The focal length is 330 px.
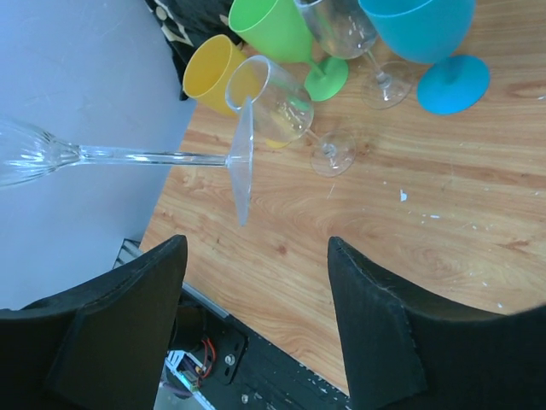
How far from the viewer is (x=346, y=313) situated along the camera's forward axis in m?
0.114

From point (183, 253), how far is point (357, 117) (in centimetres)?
36.5

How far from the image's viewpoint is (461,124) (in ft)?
1.182

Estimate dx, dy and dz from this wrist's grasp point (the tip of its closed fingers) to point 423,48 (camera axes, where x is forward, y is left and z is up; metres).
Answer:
(0.134, -0.138, 0.153)

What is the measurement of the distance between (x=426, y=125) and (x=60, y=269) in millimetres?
679

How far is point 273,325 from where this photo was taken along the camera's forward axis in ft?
1.420

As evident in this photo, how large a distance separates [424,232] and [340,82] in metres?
0.249

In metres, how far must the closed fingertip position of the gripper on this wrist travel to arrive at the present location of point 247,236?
0.358

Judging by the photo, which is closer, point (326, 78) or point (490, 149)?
point (490, 149)

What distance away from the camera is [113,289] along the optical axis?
0.086 m

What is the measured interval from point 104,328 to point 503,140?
0.384 meters

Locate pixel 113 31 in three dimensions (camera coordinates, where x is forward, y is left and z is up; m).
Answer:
(0.606, 0.291, 0.316)

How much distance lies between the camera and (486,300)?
0.990 feet

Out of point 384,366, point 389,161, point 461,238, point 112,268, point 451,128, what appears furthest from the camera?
point 112,268

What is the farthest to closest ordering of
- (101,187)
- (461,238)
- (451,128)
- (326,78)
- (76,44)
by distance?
(101,187)
(76,44)
(326,78)
(451,128)
(461,238)

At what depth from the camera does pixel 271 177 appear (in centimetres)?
50.9

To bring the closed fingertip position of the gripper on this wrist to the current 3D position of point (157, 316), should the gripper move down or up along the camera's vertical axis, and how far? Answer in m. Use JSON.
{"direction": "down", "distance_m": 0.018}

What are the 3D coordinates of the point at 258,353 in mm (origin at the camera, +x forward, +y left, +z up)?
(433, 16, -197)

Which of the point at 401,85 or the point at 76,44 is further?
the point at 76,44

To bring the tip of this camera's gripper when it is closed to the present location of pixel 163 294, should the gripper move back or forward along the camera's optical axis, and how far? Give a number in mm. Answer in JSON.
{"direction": "back", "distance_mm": 33}

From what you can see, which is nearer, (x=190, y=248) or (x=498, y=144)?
(x=498, y=144)

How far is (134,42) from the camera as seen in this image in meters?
0.639

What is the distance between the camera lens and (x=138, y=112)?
2.223ft

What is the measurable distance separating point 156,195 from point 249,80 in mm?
487

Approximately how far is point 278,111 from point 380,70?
16.8 cm

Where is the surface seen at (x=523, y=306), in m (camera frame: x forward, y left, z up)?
(0.289, -0.223, -0.091)

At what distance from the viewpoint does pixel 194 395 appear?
0.476m
